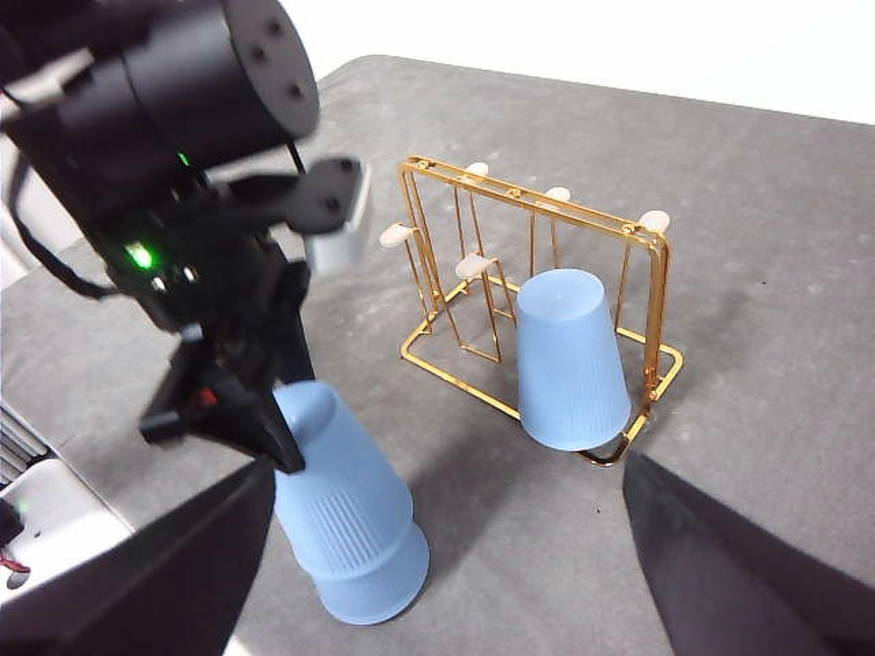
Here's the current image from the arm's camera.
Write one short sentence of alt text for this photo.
A black robot arm reaches toward stacked blue cups beside a gold wire rack on a grey surface.
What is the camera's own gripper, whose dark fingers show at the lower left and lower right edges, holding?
Nothing
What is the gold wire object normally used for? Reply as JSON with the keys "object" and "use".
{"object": "gold wire rack", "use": "holding cups upside down to dry or store them"}
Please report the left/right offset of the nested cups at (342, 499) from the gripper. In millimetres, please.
62 millimetres left, more or less.
